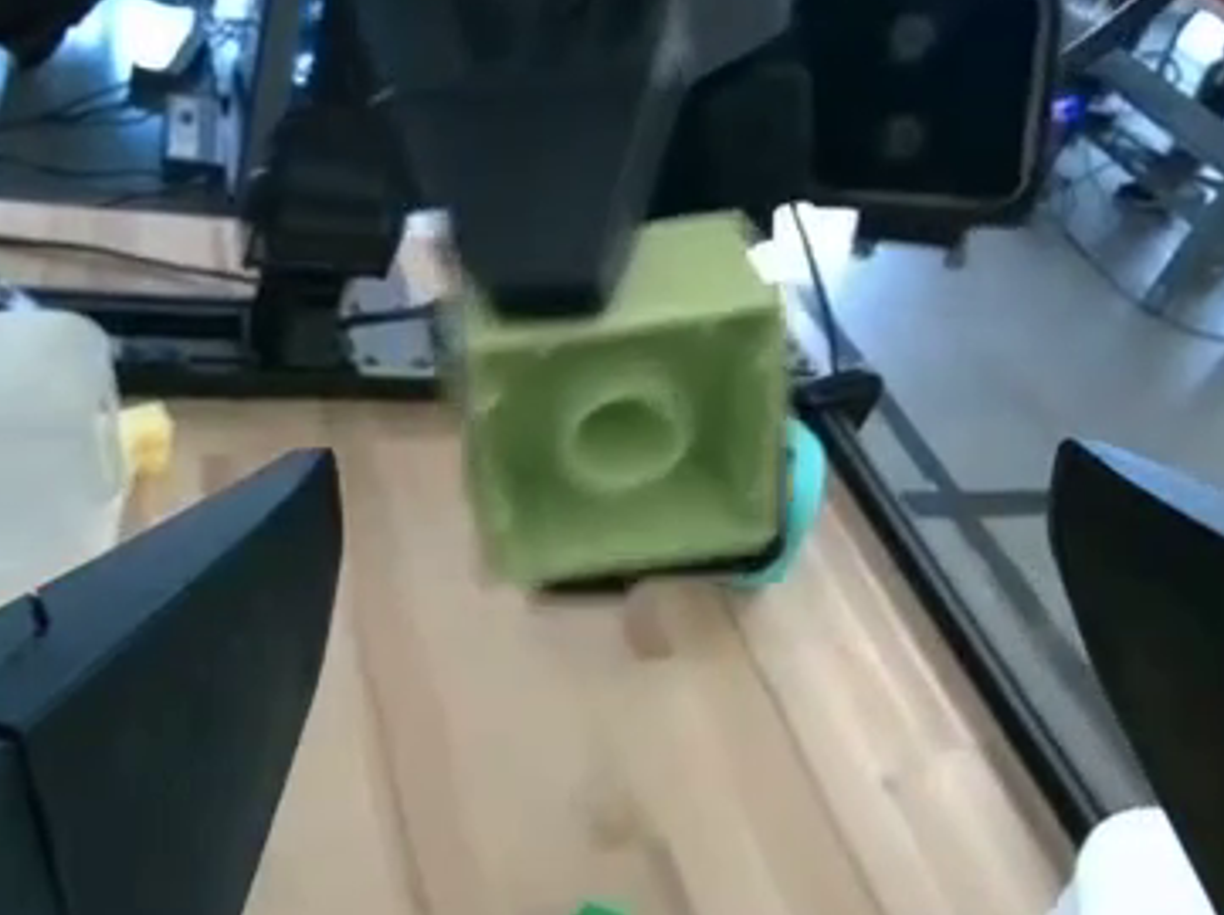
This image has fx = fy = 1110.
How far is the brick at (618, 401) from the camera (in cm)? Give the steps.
Physical span: about 3.2 cm
Edge pixels: (463, 423), (786, 379)
Apparent span = sqrt((786 - 463)^2 + (423 - 379)^2) = 326 px
Distance from the camera = focal length * physical span / apparent span = 1110 * 3.2 / 326 = 10.9 cm
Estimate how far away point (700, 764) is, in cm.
55.0
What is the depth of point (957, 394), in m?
2.590
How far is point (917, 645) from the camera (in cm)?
66.6
